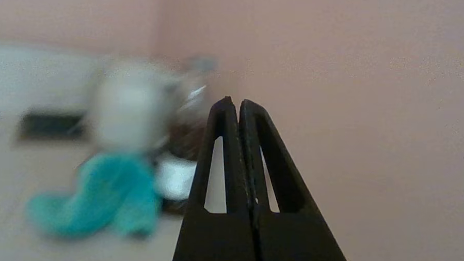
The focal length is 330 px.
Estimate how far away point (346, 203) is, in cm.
35.7
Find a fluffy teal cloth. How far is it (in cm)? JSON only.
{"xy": [115, 199], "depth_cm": 44.7}
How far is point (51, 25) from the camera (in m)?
0.714
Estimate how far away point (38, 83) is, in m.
0.732
